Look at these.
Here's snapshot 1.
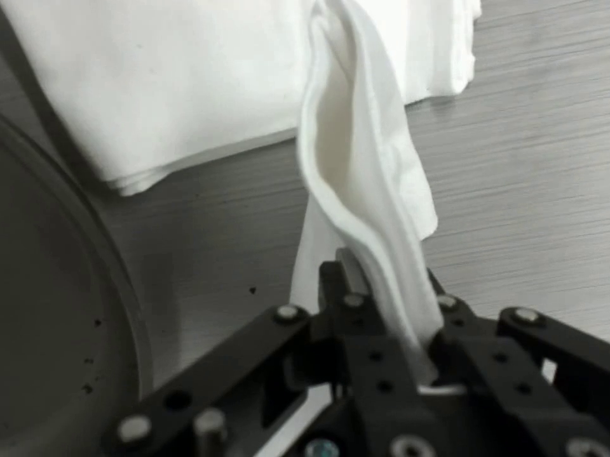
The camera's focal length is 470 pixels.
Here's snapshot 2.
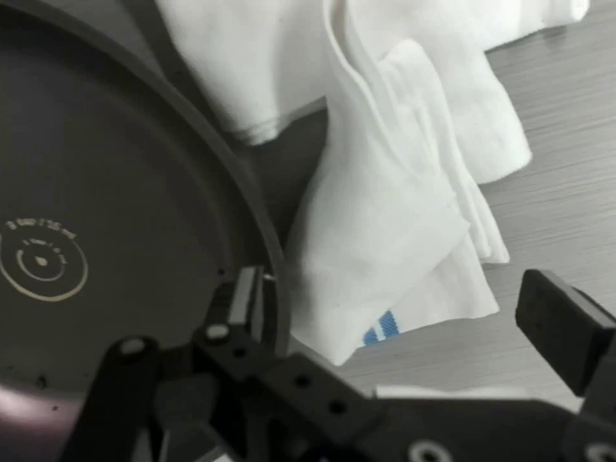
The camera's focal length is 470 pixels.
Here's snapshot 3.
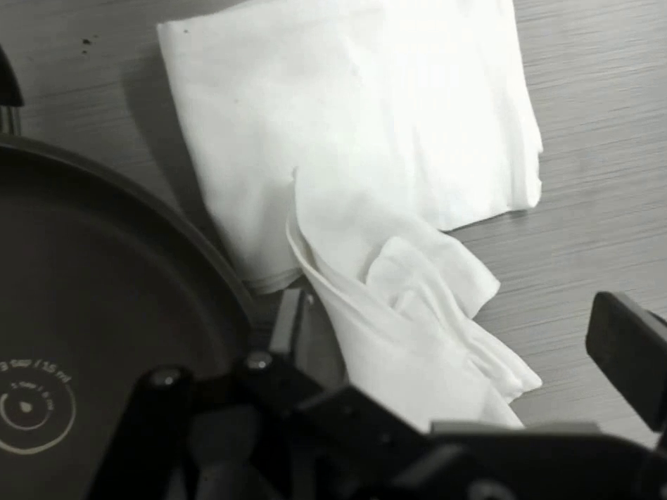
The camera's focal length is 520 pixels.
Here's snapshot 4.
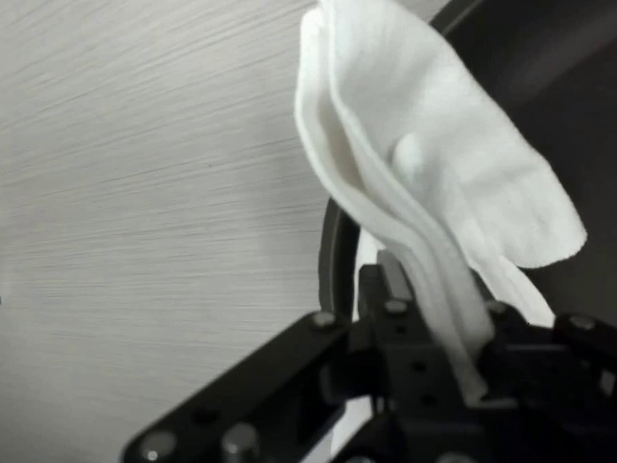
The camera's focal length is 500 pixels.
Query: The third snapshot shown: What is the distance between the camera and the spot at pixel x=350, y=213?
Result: about 30.0 cm
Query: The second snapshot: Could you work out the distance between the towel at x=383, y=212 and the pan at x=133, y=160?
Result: about 14.5 cm
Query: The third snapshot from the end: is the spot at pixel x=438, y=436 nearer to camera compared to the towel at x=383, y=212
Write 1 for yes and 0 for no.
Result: 1
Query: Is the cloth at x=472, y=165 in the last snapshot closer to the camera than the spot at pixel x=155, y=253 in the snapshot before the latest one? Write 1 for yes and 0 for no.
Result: 1
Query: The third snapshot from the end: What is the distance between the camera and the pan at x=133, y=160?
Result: about 27.0 cm
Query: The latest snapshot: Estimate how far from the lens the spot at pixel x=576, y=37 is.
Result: about 17.7 cm
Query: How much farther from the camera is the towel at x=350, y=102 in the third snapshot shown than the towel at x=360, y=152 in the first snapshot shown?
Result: 14.4 cm
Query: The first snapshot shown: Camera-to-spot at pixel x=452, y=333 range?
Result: about 11.3 cm
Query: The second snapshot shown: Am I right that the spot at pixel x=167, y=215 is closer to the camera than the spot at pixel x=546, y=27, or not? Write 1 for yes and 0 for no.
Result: 0
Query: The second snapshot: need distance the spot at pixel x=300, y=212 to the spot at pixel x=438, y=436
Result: about 20.4 cm
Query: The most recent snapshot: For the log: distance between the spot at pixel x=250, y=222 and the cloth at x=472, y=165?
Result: about 16.1 cm
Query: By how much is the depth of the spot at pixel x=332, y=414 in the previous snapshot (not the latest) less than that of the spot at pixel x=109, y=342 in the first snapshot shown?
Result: 18.6 cm
